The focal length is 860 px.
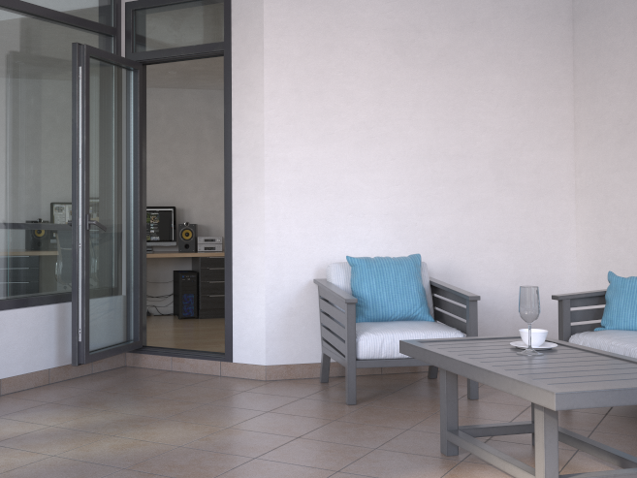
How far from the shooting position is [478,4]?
5.98 m

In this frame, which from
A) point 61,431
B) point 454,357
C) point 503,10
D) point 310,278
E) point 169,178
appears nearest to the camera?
point 454,357

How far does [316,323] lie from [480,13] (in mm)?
2432

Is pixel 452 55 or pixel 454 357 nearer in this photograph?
pixel 454 357

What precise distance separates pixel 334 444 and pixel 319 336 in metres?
1.66

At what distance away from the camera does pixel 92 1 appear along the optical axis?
19.0ft

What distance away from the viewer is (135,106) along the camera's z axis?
5.93m

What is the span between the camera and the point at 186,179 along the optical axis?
10221 mm

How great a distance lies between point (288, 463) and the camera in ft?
12.2

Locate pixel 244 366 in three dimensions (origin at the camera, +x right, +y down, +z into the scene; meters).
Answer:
(-0.48, 0.83, 5.64)

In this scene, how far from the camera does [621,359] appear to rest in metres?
3.59

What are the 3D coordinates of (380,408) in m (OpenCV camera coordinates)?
(0.34, 0.93, 4.80)

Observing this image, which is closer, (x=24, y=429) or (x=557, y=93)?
(x=24, y=429)

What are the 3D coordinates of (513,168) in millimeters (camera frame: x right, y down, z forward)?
(1361, -499, 6092)

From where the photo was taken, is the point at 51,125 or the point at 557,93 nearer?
the point at 51,125

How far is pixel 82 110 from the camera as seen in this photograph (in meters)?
5.27

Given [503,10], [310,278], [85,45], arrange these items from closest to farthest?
[85,45] < [310,278] < [503,10]

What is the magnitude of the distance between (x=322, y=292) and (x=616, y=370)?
2.38m

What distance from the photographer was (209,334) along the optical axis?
8443 mm

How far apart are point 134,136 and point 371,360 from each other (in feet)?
7.72

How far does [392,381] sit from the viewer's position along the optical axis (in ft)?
18.3

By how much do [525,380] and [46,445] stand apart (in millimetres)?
2220

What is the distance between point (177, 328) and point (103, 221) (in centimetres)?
353
